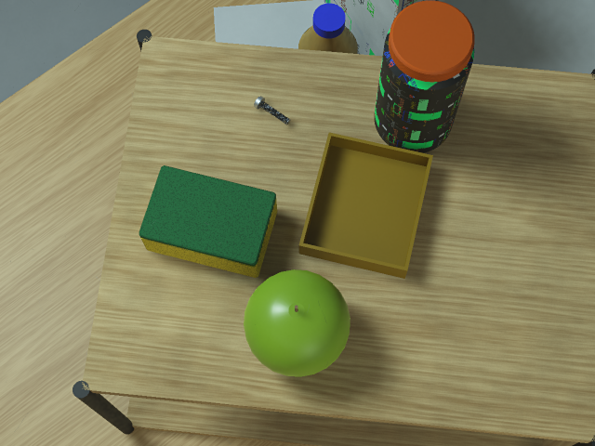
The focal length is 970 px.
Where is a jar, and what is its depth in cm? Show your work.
Location: (423, 75)
Edge pixels: (381, 65), (465, 85)
Apparent size = sqrt((465 - 381)^2 + (85 - 65)^2) = 86 px
Physical size: about 6.4 cm
Depth = focal length * physical size / apparent size = 970 * 6.4 / 86 = 72.2 cm
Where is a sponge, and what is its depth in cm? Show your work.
Location: (209, 221)
Edge pixels: (148, 205), (270, 236)
Apparent size = sqrt((270 - 148)^2 + (236 - 205)^2) = 126 px
Physical size: about 9.9 cm
Depth = focal length * physical size / apparent size = 970 * 9.9 / 126 = 76.2 cm
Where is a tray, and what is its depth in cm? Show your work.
Location: (365, 205)
Edge pixels: (351, 266), (379, 143)
Apparent size = sqrt((379 - 351)^2 + (266 - 143)^2) = 126 px
Physical size: about 10.6 cm
Depth = focal length * physical size / apparent size = 970 * 10.6 / 126 = 81.6 cm
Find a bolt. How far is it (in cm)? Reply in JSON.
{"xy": [270, 110], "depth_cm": 83.1}
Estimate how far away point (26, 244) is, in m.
1.022
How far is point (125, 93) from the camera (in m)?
1.081
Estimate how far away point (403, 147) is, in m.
0.809
